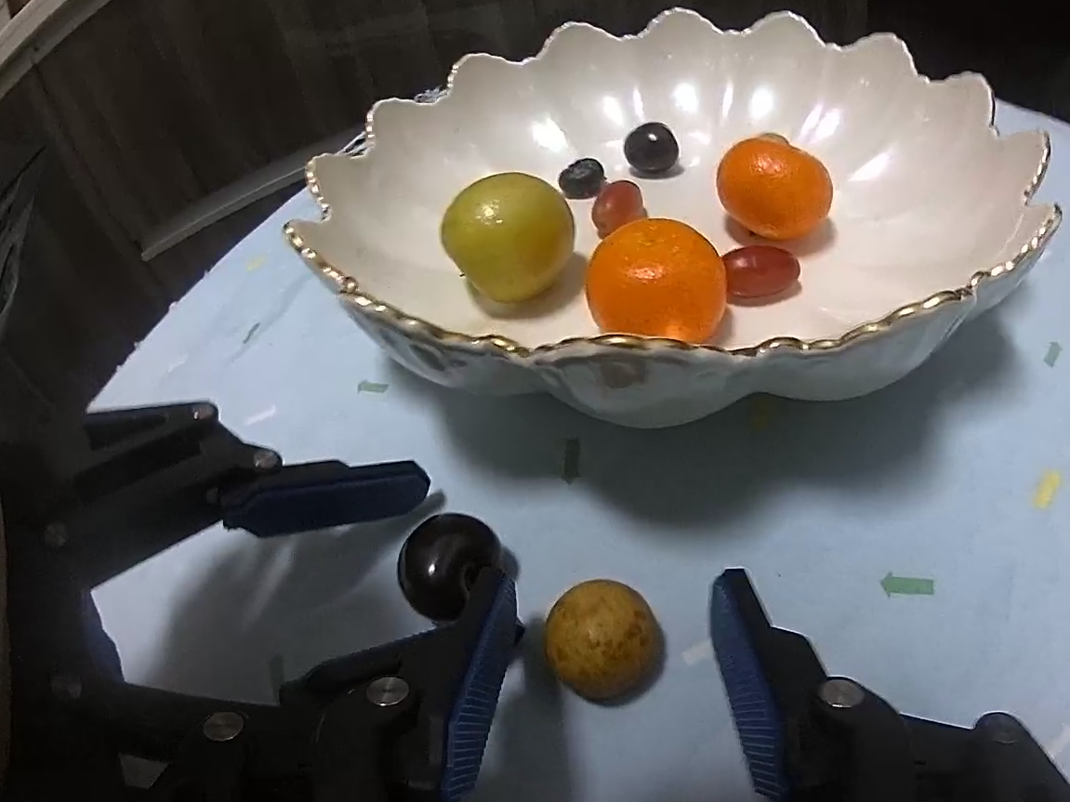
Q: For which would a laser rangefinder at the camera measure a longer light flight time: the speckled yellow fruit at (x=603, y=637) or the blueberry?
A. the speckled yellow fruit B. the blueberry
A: B
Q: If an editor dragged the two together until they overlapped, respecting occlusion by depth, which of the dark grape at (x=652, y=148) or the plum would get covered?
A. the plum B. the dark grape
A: B
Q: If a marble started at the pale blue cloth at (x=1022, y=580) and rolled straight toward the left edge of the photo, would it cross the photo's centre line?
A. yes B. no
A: A
